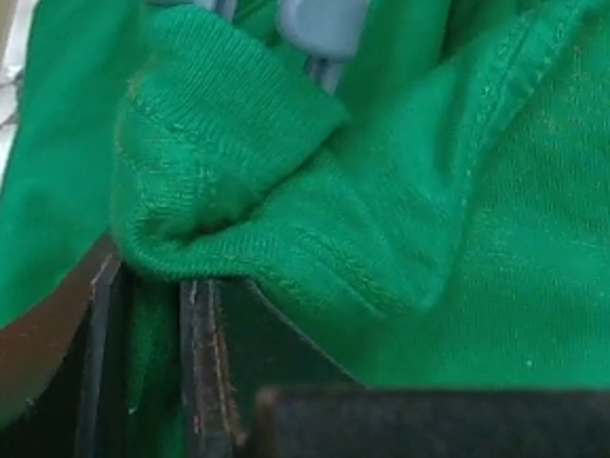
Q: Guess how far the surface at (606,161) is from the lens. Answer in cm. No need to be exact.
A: 15 cm.
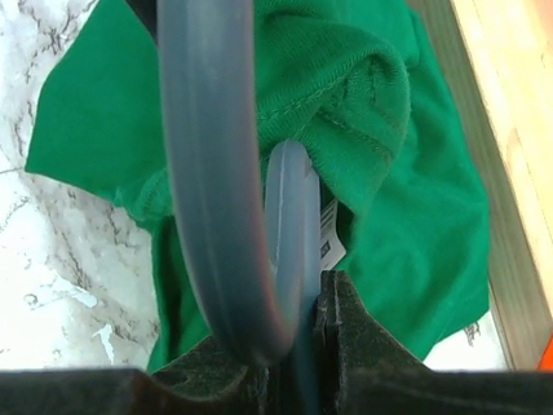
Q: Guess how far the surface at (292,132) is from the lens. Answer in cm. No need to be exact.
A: 13 cm.
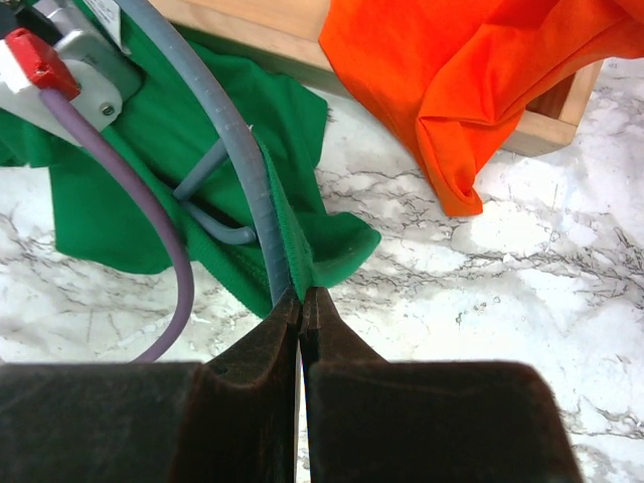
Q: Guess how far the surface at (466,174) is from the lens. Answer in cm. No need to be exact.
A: 29 cm.
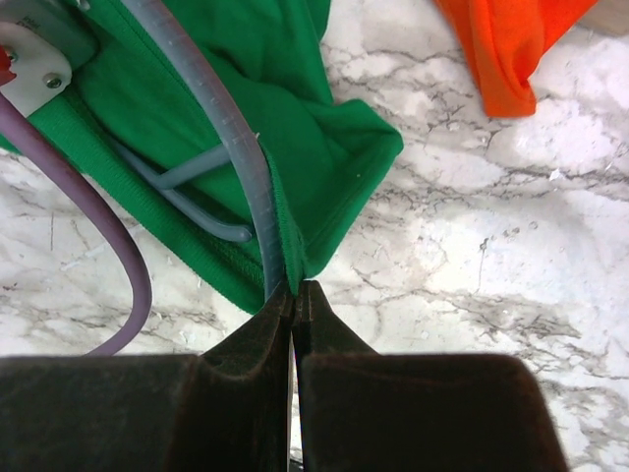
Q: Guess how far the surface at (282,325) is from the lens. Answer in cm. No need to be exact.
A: 10 cm.
